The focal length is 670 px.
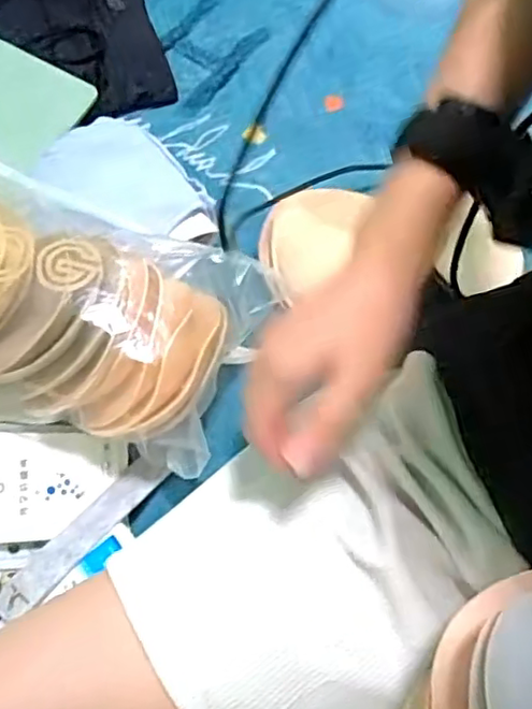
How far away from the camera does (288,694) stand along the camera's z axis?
366 millimetres

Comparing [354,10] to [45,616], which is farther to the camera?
[354,10]

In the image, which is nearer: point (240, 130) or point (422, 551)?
point (422, 551)

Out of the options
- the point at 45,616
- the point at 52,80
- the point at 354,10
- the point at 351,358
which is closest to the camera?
the point at 351,358

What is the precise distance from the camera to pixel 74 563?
443mm

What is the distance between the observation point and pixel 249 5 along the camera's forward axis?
28.09 inches

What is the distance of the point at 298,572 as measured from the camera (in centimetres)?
38.6

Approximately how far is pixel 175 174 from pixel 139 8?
266 millimetres

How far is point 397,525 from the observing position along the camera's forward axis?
387 mm

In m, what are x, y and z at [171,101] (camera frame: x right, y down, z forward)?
(-0.097, -0.256, 0.667)

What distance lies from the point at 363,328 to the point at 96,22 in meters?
0.525

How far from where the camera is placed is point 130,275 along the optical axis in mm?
428

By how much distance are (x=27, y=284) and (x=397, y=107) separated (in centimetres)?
39.8

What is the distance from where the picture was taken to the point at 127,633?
38.3cm

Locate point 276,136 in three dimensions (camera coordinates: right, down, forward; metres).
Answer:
(0.009, -0.210, 0.642)

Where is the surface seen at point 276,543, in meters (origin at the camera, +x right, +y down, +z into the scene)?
(0.005, 0.110, 0.391)

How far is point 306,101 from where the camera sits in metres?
0.657

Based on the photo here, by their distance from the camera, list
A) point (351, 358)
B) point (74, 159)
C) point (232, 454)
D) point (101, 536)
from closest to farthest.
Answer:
1. point (351, 358)
2. point (101, 536)
3. point (232, 454)
4. point (74, 159)

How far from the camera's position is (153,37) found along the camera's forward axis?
694mm

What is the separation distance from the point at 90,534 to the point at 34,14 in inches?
21.03

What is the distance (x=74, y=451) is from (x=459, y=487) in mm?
267

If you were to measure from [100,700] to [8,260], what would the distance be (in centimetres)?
27.9

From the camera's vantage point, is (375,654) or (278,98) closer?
(375,654)
